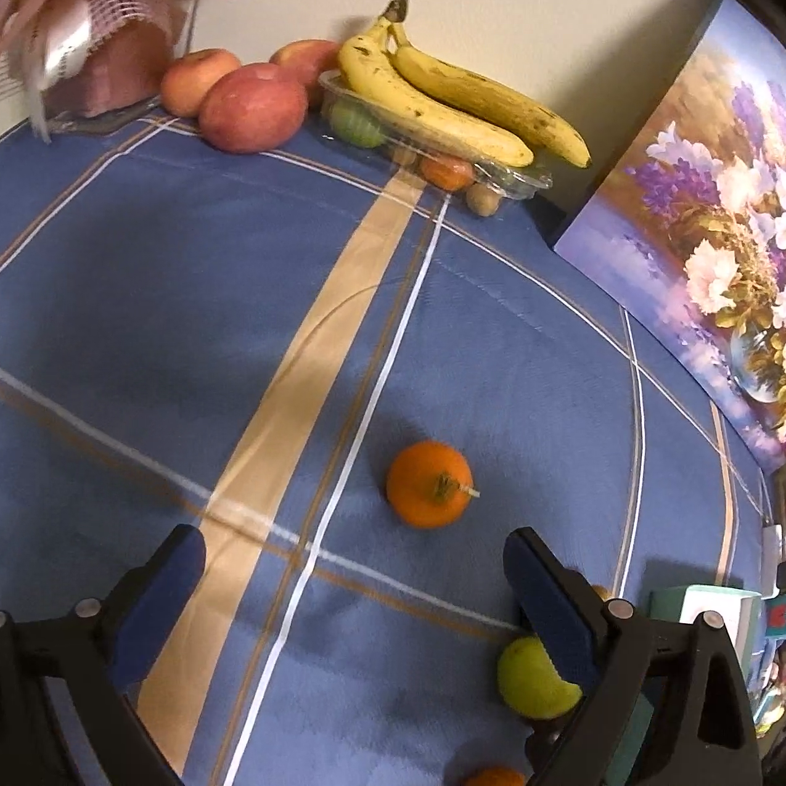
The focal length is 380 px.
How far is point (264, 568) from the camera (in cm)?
13.4
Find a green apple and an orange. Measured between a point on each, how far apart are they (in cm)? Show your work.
Green apple: at (528, 685), depth ~ 11.9 cm
Orange: at (428, 484), depth ~ 13.9 cm
Gap in the image plane ~ 10.0 cm
Depth gap = 13.9 - 11.9 = 2.0 cm
Total distance = sqrt(gap in the image plane**2 + depth gap**2) = sqrt(10.0**2 + 2.0**2) = 10.2 cm
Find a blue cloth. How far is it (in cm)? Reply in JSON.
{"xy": [161, 306], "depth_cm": 15.7}
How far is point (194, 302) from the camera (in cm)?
16.2
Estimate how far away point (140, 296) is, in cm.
15.6
